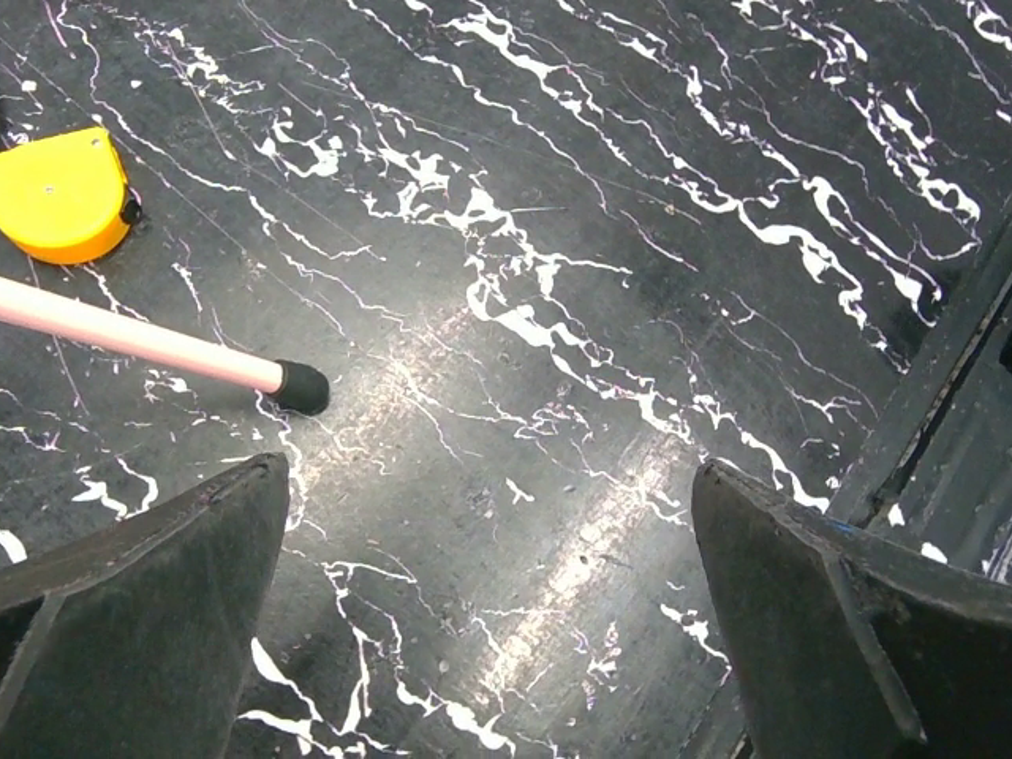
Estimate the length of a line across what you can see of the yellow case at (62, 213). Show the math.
True span ≈ 5.8 cm
Opposite edges: (41, 139), (76, 262)
Apparent span = √((76 − 41)² + (262 − 139)²) = 128 px
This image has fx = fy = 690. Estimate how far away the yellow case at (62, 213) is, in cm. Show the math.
Depth = focal length × true span ÷ apparent span = 690 × 5.8 ÷ 128 = 31.3 cm
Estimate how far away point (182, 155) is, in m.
0.34
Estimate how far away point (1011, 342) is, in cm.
40.3
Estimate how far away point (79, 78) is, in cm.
34.1
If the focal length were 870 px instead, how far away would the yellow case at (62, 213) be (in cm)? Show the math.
Depth = focal length × true span ÷ apparent span = 870 × 5.8 ÷ 128 = 39.4 cm
